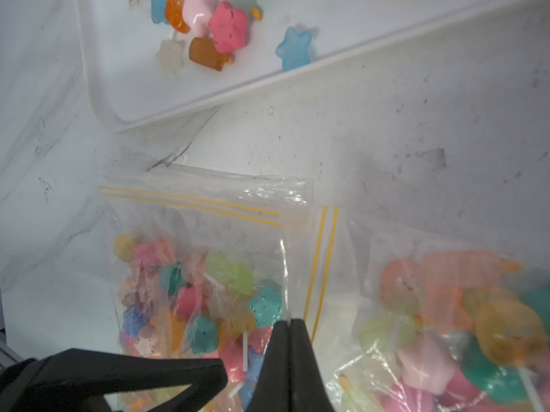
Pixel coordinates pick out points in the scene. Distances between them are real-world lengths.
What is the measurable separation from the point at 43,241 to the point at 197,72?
28.7 cm

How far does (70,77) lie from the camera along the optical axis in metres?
0.231

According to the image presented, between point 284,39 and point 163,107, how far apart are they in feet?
0.338

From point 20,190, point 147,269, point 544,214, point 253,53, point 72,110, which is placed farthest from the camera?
point 20,190

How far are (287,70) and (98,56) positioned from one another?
17.9cm

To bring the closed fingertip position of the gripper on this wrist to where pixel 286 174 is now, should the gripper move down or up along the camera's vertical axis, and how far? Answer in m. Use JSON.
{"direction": "up", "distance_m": 0.066}

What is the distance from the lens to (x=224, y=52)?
0.449ft

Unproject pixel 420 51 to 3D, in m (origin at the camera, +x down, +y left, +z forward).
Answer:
(-0.065, -0.067, 0.100)

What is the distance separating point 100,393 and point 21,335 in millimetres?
378

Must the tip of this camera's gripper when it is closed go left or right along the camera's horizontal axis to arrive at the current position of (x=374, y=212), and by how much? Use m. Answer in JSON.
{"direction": "right", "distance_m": 0.046}

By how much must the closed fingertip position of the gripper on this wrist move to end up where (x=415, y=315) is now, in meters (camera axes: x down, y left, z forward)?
(-0.004, -0.056, 0.002)

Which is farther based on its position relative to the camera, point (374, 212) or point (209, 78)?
point (209, 78)

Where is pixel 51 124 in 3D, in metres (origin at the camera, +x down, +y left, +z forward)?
(-0.080, 0.236, 0.256)

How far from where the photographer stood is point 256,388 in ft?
0.213

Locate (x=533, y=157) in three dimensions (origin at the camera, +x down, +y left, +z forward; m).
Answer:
(-0.018, -0.104, 0.087)

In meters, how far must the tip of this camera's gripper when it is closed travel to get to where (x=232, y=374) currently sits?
0.083

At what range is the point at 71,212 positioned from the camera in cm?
25.5

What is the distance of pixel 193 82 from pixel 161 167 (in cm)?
6.6

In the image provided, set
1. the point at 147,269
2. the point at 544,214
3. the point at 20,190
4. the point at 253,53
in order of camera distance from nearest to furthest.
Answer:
the point at 544,214
the point at 253,53
the point at 147,269
the point at 20,190

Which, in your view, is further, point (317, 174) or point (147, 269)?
point (147, 269)

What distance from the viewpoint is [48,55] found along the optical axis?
0.807 feet

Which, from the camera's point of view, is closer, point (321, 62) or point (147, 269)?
point (321, 62)

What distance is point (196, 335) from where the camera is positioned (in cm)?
16.2

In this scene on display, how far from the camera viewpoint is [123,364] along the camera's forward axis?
0.117 meters

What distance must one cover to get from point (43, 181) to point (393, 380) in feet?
1.224

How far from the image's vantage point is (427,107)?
0.102 meters

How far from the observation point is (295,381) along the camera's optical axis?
0.064 meters
